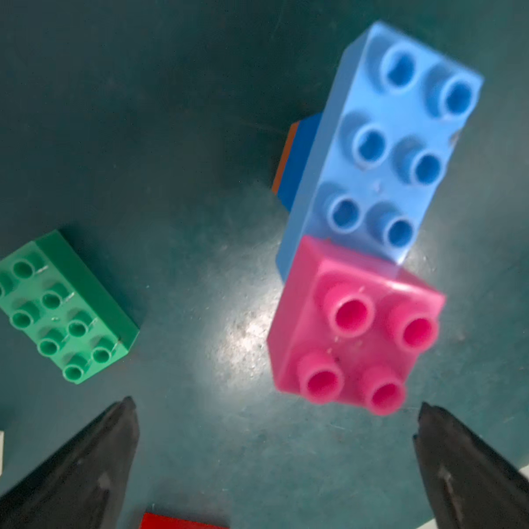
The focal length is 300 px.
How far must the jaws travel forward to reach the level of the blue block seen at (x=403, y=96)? The axial distance from the jaws to the blue block seen at (x=403, y=96) is 0.018 metres.
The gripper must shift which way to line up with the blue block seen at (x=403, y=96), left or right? Relative to my fingers, the blue block seen at (x=403, y=96) is on my right.
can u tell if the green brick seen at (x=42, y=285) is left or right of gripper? Relative to the gripper, the green brick is on the left.
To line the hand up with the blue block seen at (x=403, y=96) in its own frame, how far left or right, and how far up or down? Aligning the claw with the blue block seen at (x=403, y=96) in gripper coordinates takes 0.030 metres right and 0.088 metres up.
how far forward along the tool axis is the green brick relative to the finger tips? The green brick lies ahead of the gripper tips, along the gripper axis, by 0.047 metres.
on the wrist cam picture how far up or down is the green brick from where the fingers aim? Viewed through the wrist-mounted camera, the green brick is displaced vertically from the gripper's boresight by 0.020 metres up.
